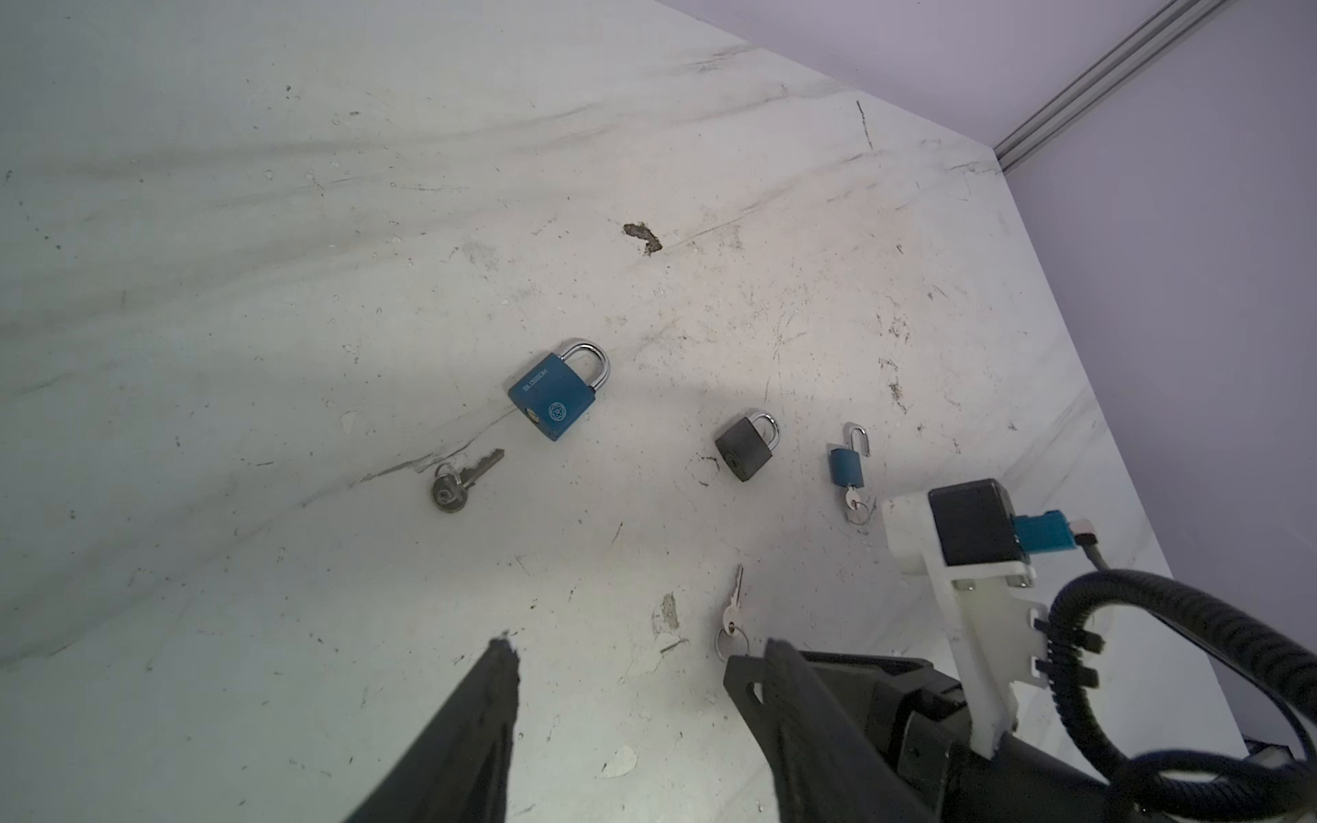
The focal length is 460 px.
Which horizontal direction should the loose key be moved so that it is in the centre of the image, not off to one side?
right

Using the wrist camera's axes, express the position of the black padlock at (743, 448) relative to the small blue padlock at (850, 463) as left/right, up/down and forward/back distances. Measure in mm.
left by 87 millimeters, then up by 13 millimeters, then back by 36 millimeters

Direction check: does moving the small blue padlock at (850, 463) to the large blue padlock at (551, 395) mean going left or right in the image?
left

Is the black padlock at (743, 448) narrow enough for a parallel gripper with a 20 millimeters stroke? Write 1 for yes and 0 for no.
0

